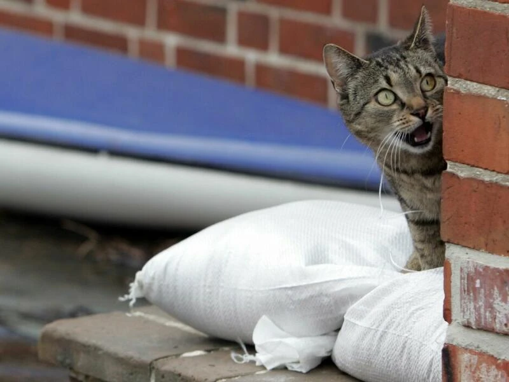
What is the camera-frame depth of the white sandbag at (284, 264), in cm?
325.8
